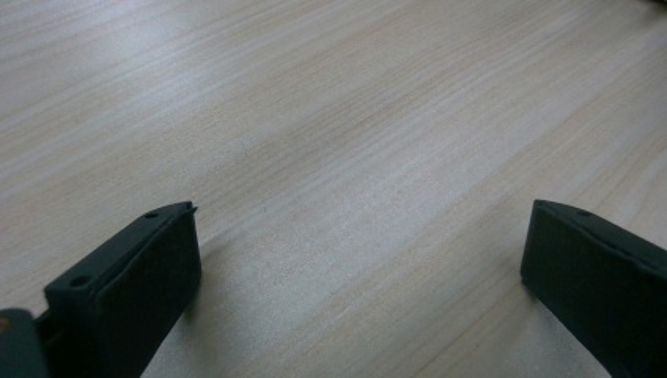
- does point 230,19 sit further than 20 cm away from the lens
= no
